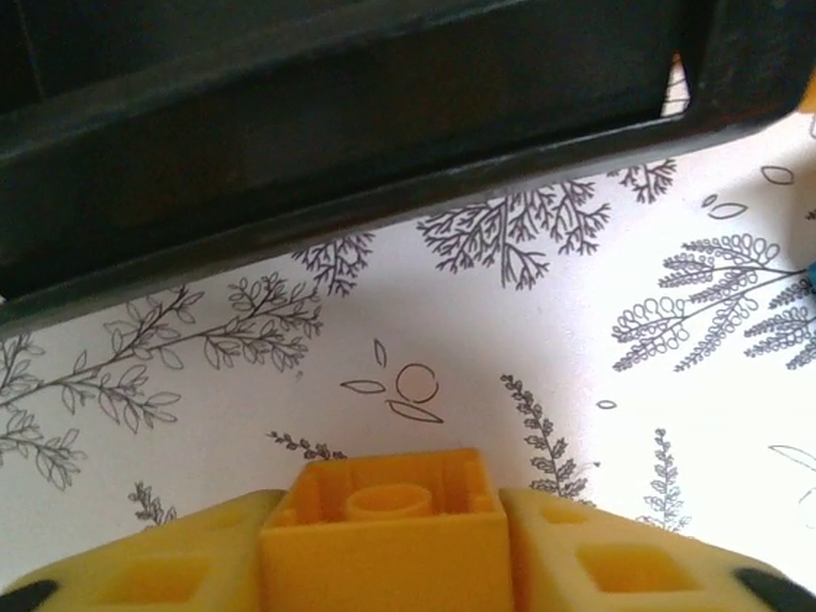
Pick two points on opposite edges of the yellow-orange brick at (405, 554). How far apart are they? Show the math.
Real size ≈ 3.3 cm
Endpoints: (262, 559), (510, 552)
Apparent size = sqrt((510 - 262)^2 + (559 - 552)^2) = 248 px
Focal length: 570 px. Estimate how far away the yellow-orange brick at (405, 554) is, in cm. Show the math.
Depth = focal length * real size / apparent size = 570 * 3.3 / 248 = 7.6 cm
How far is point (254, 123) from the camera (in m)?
0.06
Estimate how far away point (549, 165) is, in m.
0.07
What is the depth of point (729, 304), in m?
0.10
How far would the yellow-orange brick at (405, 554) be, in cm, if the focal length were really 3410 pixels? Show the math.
Depth = focal length * real size / apparent size = 3410 * 3.3 / 248 = 45.4 cm
